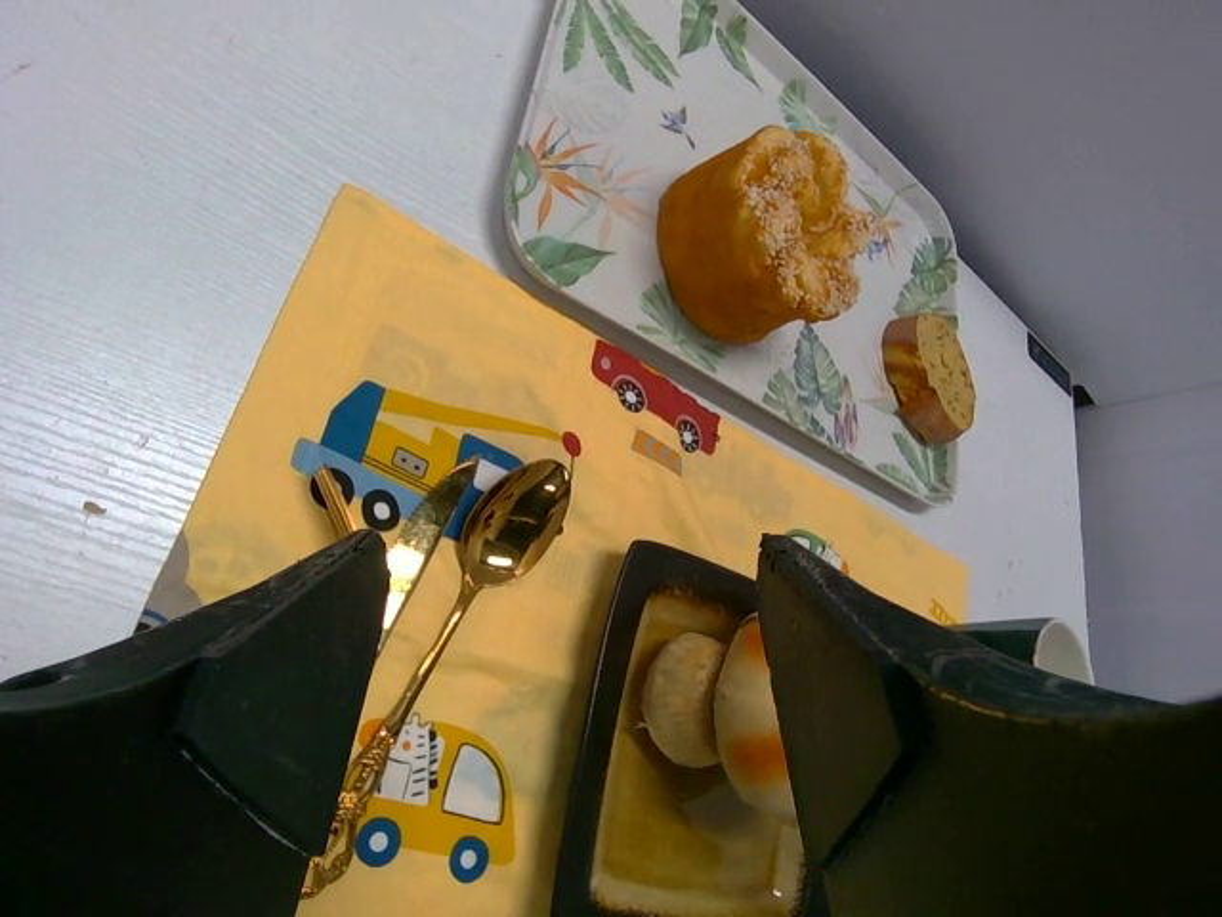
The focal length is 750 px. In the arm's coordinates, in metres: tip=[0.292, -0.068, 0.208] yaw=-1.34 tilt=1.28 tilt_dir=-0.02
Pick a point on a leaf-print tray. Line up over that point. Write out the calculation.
Leaf-print tray: pixel (646, 85)
Where the gripper would land: (270, 624)
Gap right in the image ≈ 0.184 m
Gap up in the image ≈ 0.358 m
Image right, in the arm's axes = (cos(yaw), sin(yaw)) = (cos(-1.34), sin(-1.34)) = (0.229, -0.973)
Image up, in the arm's axes = (-sin(yaw), cos(yaw)) = (0.973, 0.229)
Move = gap right × image right + gap up × image up = 0.184 × (0.229, -0.973) + 0.358 × (0.973, 0.229) = (0.390, -0.097) m
New position = tip + move = (0.292, -0.068) + (0.390, -0.097) = (0.682, -0.165) m
Distance to move = √(0.390² + (-0.097)²) = 0.402 m
Already lined up (within 0.02 m)? 0.402 ≥ 0.02, so no
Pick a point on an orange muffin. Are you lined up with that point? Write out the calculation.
Orange muffin: pixel (760, 237)
Where the gripper would land: (270, 624)
Gap right in the image ≈ 0.199 m
Gap up in the image ≈ 0.210 m
Image right, in the arm's axes = (cos(yaw), sin(yaw)) = (cos(-1.34), sin(-1.34)) = (0.229, -0.973)
Image up, in the arm's axes = (-sin(yaw), cos(yaw)) = (0.973, 0.229)
Move = gap right × image right + gap up × image up = 0.199 × (0.229, -0.973) + 0.210 × (0.973, 0.229) = (0.250, -0.146) m
New position = tip + move = (0.292, -0.068) + (0.250, -0.146) = (0.542, -0.214) m
Distance to move = √(0.250² + (-0.146)²) = 0.290 m
Lined up (within 0.02 m)? 0.290 ≥ 0.02, so no
